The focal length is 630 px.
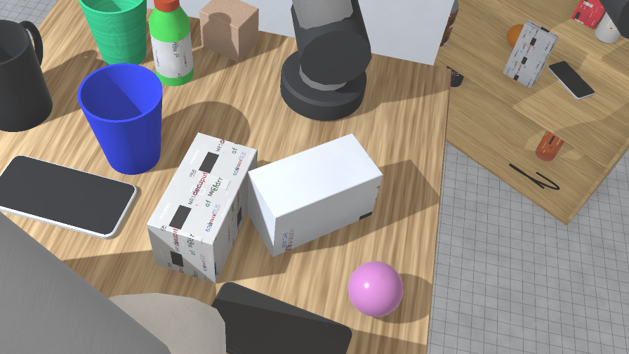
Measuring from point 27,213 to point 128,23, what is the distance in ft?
0.862

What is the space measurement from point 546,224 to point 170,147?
1.360 meters

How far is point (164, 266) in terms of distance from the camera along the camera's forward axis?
0.668 meters

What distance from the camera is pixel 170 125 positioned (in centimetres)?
79.0

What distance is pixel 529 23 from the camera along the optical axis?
164.2 cm

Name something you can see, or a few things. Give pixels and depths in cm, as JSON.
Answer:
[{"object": "mug", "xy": [22, 78], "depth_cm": 71.0}, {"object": "phone", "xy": [64, 197], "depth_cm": 70.3}, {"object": "box", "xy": [229, 27], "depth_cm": 82.8}]

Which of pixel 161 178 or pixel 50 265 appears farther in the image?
pixel 161 178

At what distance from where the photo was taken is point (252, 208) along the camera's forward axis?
0.694 metres

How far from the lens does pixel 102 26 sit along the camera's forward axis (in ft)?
2.540

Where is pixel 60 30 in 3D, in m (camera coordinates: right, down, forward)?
(-0.355, -0.205, 0.876)

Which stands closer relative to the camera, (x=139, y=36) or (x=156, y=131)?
(x=156, y=131)

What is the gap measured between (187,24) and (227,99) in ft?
0.357

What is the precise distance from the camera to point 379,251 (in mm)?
707

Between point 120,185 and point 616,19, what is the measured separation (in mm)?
548

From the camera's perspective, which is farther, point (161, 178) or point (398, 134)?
point (398, 134)

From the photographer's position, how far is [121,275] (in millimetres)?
660

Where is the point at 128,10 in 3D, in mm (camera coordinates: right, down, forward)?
(-227, -203, 762)

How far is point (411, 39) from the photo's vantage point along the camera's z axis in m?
1.227
